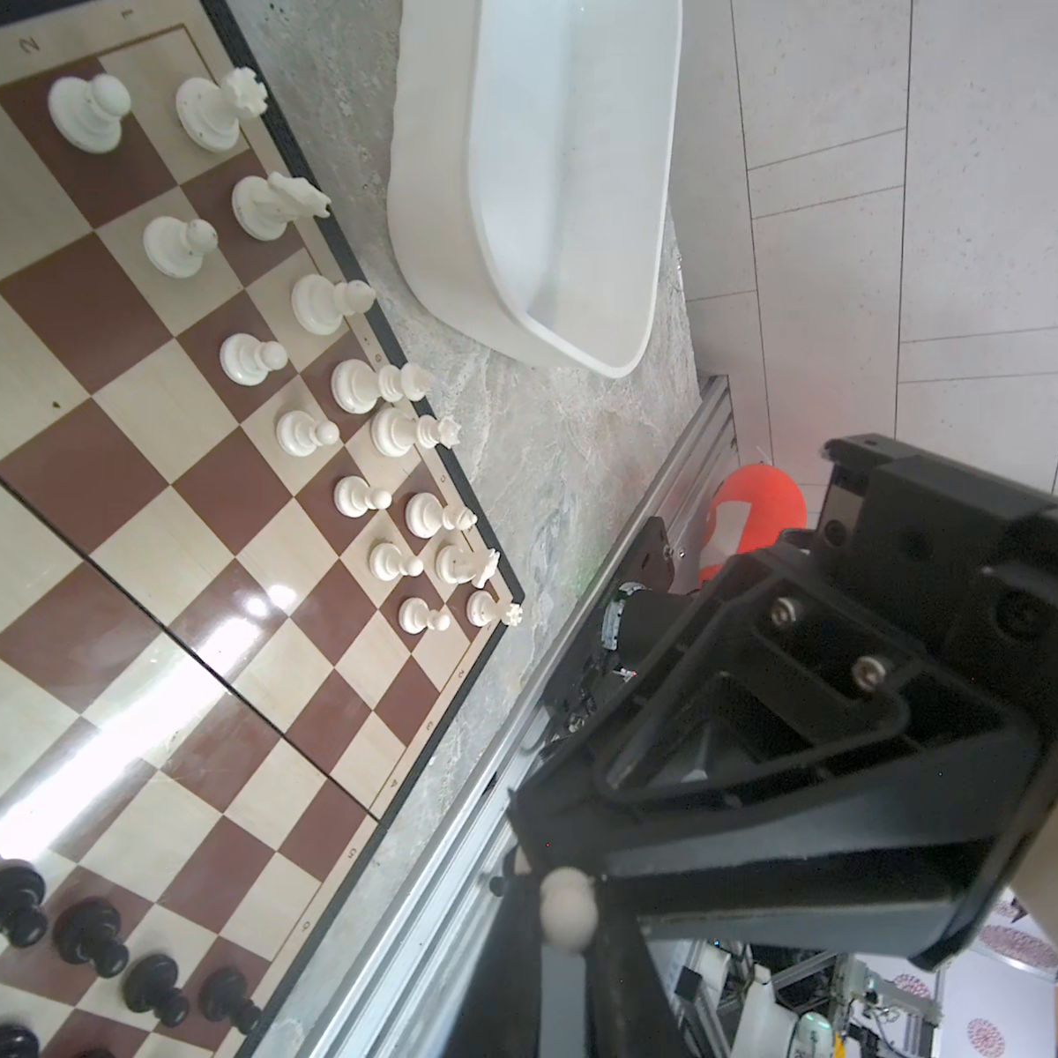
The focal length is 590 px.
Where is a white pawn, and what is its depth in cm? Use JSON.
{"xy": [85, 104], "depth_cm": 15.9}
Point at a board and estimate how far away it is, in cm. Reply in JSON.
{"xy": [67, 626], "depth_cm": 17.4}
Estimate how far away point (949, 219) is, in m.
0.481
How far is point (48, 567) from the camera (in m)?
0.169
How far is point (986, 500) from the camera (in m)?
0.111
